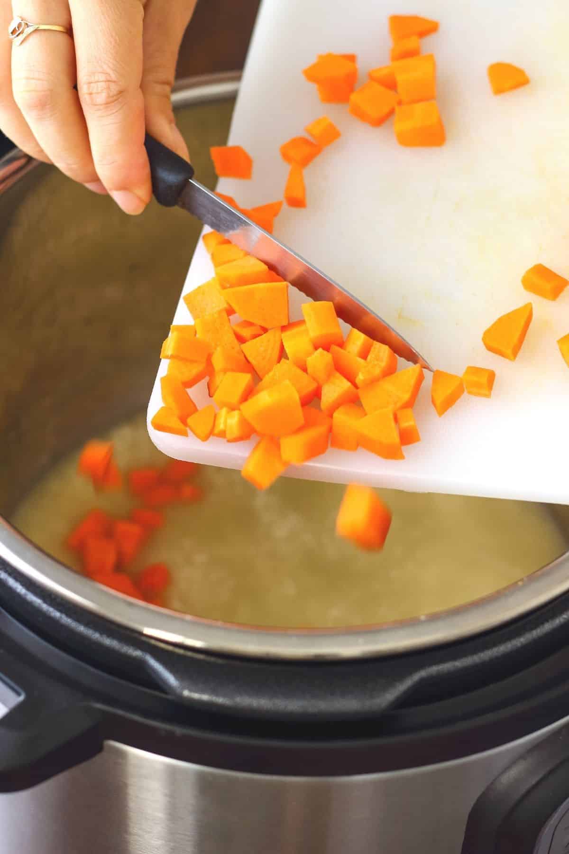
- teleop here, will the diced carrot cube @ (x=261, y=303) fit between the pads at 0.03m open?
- Yes.
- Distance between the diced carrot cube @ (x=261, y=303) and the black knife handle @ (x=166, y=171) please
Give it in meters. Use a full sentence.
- Going straight from the diced carrot cube @ (x=261, y=303) to the black knife handle @ (x=166, y=171) covers 0.05m.
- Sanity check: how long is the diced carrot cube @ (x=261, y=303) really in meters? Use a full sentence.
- The longest measurement of the diced carrot cube @ (x=261, y=303) is around 0.02m.
